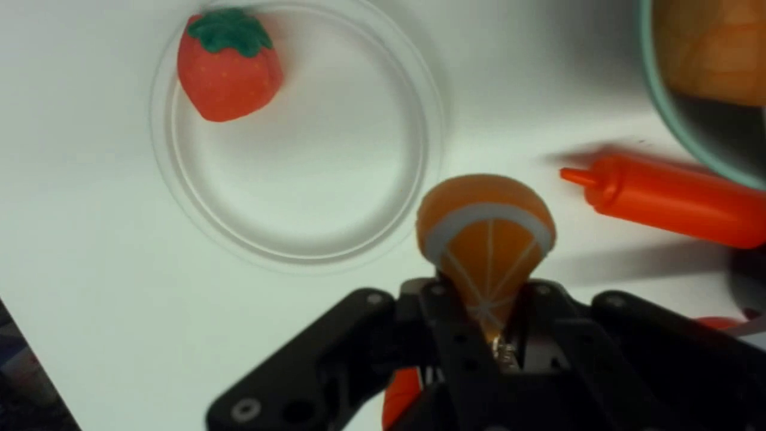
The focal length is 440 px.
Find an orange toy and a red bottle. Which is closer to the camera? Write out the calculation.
Orange toy: at (486, 240), depth ≈ 13.6 cm
Red bottle: at (676, 198), depth ≈ 23.8 cm
Depths: 13.6 < 23.8
Closer to the camera: orange toy
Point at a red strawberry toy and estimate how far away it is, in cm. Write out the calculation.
Pixel: (230, 78)
Edges: (179, 79), (273, 47)
Apparent size = √((273 − 179)² + (79 − 47)²) = 99 px
True size ≈ 5.0 cm
Depth = focal length × true size / apparent size = 440 × 5.0 / 99 = 22.2 cm
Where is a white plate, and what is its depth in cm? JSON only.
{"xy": [300, 185], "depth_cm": 28.4}
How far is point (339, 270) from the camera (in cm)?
30.8
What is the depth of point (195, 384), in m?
0.375
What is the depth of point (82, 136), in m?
0.290
